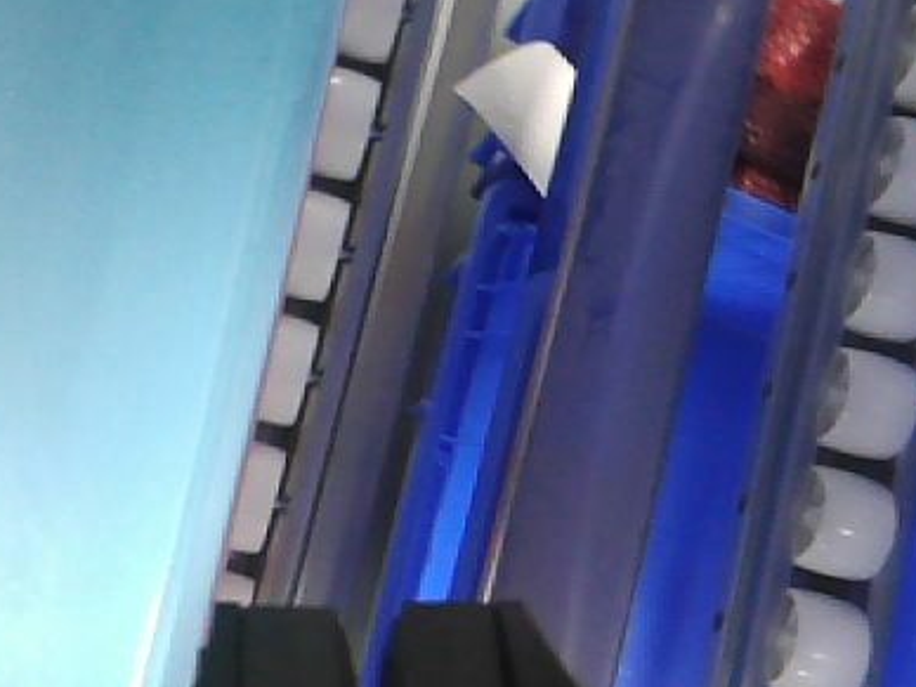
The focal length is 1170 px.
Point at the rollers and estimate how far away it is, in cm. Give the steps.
Position in the image: (855, 430)
Edge pixels: (862, 456), (886, 357)
Size in pixels = √((886 − 862)² + (456 − 357)²) = 102 px
True size ≈ 2.9 cm
Distance = focal length × true size ÷ size in pixels = 1170 × 2.9 ÷ 102 = 33.3 cm
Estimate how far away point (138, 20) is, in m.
0.267
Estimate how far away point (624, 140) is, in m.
0.297
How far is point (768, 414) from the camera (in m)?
0.351
